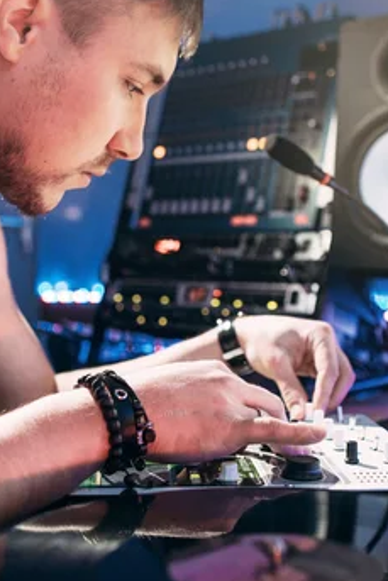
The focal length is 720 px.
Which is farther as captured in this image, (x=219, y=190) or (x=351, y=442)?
(x=219, y=190)

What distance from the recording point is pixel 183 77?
172 centimetres

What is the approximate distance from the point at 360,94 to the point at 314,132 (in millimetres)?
135

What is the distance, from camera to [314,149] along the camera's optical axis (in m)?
1.43

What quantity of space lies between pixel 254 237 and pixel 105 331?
371 millimetres

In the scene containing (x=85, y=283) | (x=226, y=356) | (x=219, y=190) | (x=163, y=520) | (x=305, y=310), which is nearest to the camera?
(x=163, y=520)

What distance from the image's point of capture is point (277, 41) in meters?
1.58

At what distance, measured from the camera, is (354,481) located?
0.56 meters

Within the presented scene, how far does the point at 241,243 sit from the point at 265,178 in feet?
0.50

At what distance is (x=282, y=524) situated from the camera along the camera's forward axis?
433 millimetres

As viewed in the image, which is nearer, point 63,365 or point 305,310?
point 305,310

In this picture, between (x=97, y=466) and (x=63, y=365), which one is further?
(x=63, y=365)

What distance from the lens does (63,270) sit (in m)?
2.58

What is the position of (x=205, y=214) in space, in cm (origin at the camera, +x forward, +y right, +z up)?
(154, 3, 16)

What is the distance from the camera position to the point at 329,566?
37cm

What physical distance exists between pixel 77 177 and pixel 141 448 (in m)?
0.44

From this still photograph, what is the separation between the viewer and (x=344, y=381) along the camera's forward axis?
856 millimetres

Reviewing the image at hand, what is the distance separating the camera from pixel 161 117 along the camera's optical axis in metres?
1.73

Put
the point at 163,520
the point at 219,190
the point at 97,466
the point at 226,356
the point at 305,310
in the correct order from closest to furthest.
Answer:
the point at 163,520 < the point at 97,466 < the point at 226,356 < the point at 305,310 < the point at 219,190

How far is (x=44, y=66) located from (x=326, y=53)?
862 millimetres

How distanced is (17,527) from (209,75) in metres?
1.42

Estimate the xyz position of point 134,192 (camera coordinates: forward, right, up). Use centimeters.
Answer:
(169, -14, 23)

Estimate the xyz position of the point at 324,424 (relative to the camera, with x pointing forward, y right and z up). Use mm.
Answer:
(677, 125, -128)
